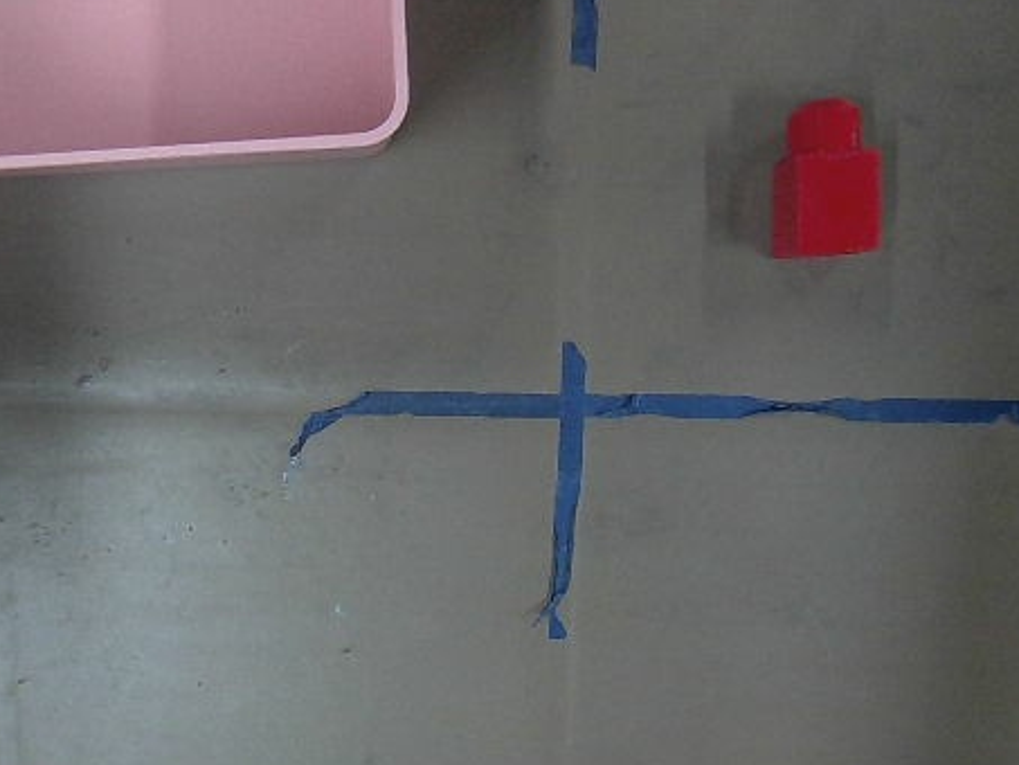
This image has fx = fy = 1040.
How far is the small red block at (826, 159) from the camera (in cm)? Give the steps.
Physical size ~ 5.8 cm
Endpoints: (826, 100), (826, 255)
Size in the image = 255 - 100 = 155 px
Depth = focal length * physical size / size in the image = 1040 * 5.8 / 155 = 38.9 cm
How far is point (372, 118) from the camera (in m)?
0.411
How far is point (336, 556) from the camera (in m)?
0.446
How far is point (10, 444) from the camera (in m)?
0.443
